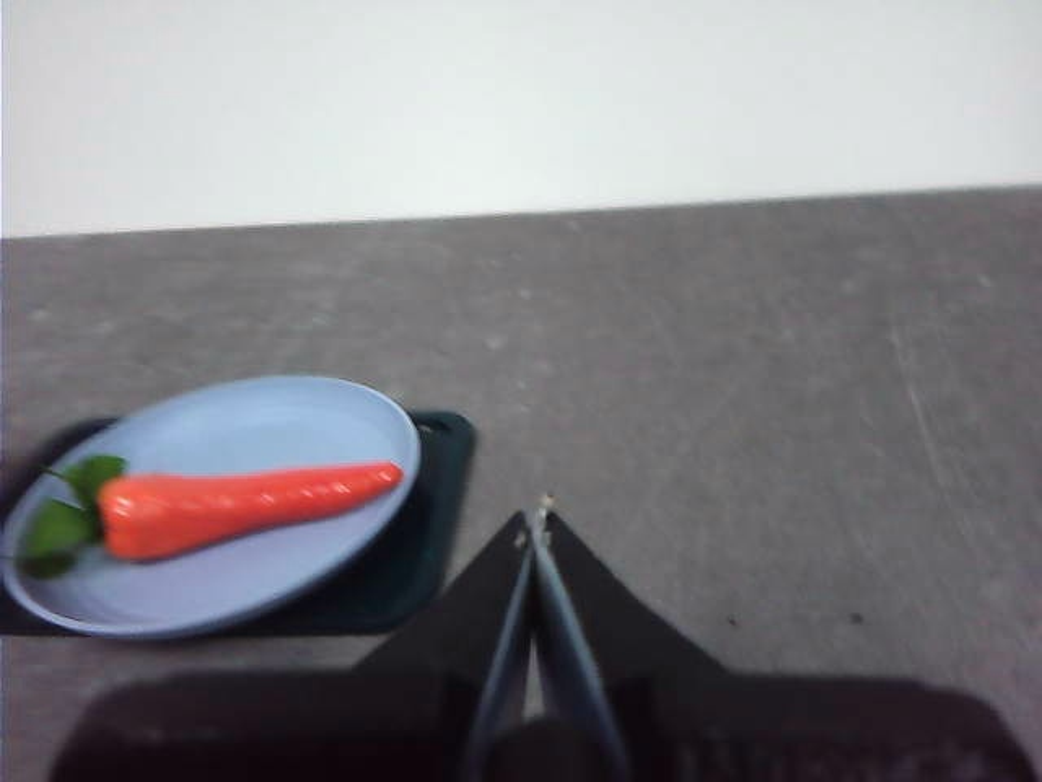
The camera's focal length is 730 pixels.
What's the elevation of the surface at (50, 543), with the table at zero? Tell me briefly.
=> It's 38 millimetres up.
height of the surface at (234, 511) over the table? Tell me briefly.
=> Its height is 32 millimetres.
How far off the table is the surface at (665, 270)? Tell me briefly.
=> Its height is 0 millimetres.
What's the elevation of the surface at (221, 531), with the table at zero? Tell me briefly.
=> It's 23 millimetres up.
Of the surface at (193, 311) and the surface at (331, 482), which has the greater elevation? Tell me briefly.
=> The surface at (331, 482) is higher.
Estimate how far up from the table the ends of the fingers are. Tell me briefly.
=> I'd estimate 174 millimetres.
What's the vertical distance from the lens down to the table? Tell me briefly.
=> The camera is at 267 millimetres.
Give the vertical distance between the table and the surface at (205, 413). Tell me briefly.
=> Its height is 24 millimetres.
